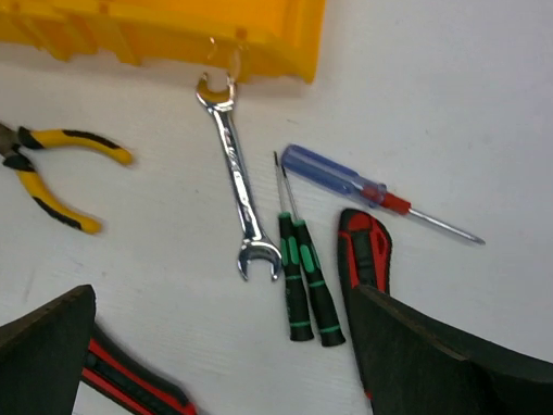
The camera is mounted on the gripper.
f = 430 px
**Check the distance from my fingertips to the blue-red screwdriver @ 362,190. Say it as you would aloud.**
twenty-one centimetres

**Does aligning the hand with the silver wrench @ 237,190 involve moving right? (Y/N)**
Y

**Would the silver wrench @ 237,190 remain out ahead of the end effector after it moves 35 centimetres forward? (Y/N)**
N

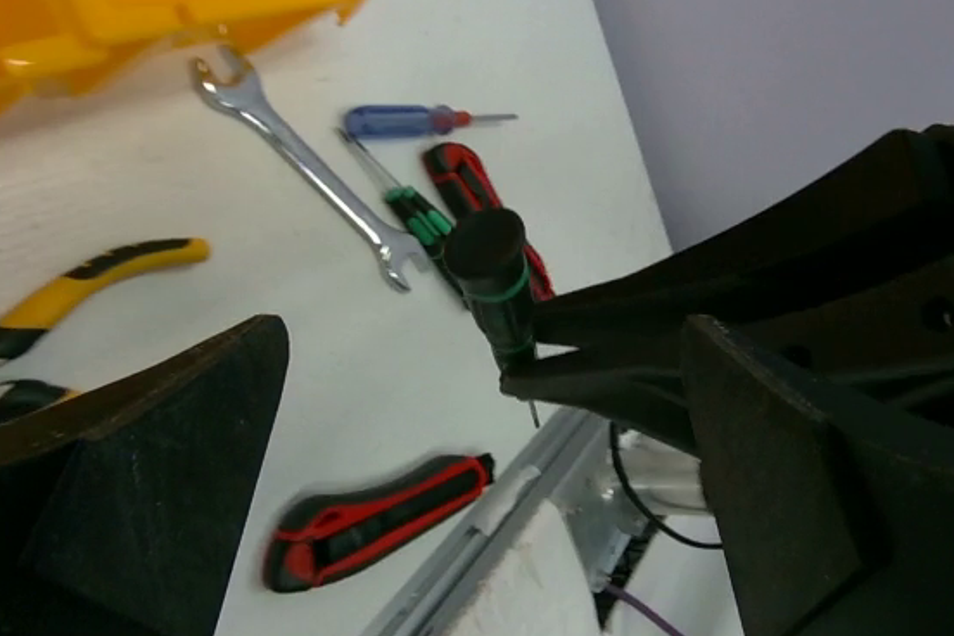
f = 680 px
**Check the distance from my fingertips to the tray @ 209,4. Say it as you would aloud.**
seventeen centimetres

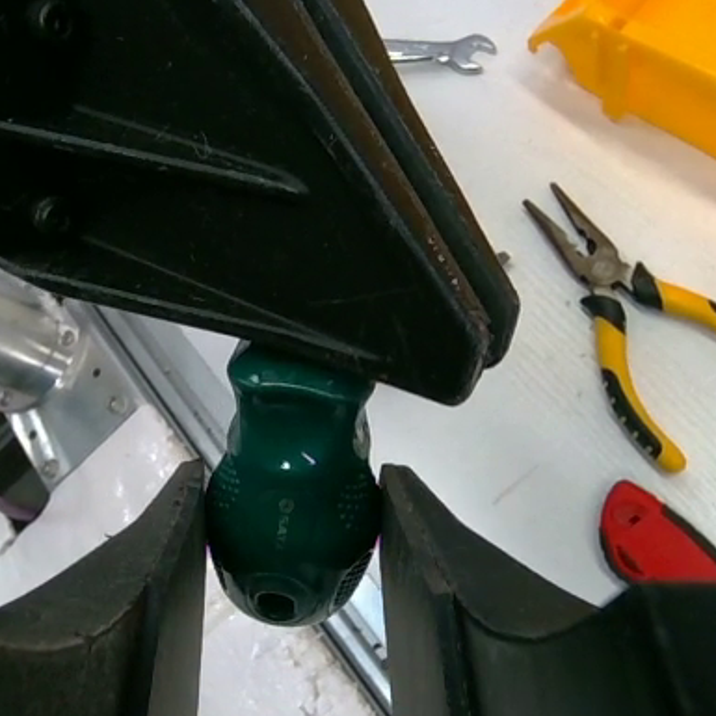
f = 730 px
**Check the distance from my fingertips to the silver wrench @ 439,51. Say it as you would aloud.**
thirty-eight centimetres

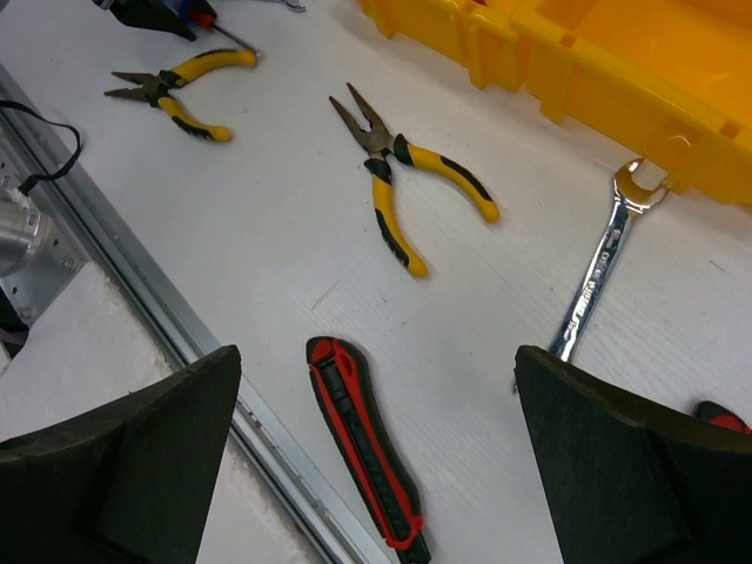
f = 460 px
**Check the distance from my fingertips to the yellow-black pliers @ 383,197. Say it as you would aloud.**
twenty centimetres

